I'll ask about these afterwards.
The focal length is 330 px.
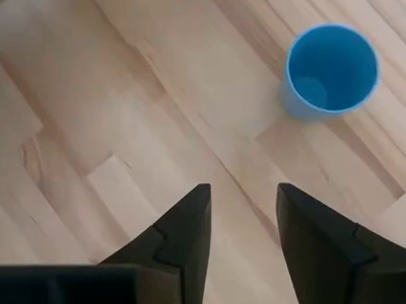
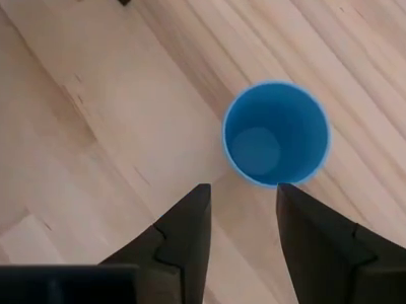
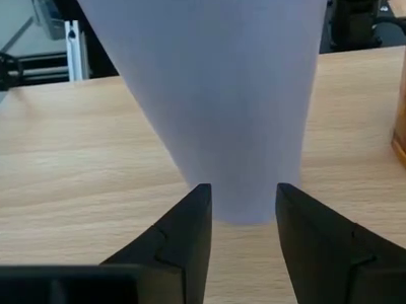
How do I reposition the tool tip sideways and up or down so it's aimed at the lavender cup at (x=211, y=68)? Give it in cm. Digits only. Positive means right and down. -1.2, -4.2
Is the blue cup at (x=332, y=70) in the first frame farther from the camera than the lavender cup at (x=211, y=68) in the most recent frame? Yes.
